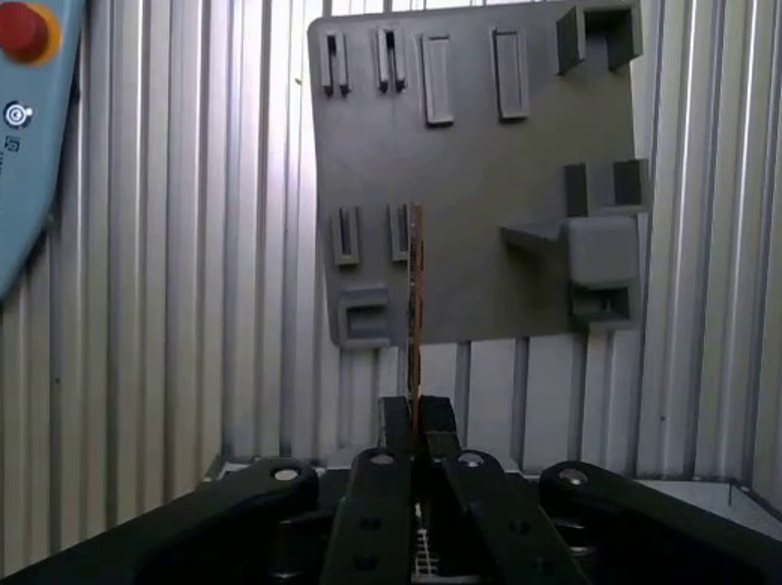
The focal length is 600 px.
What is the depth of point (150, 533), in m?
0.089
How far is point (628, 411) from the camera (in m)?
0.400
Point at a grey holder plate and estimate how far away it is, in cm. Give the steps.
Position in the image: (458, 113)
Edges: (472, 10), (492, 338)
Span in pixels = √((492 - 472)² + (338 - 10)²) = 329 px
Physical span ≈ 21.3 cm
Distance = focal length × physical span / span in pixels = 600 × 21.3 / 329 = 38.8 cm
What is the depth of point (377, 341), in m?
0.357
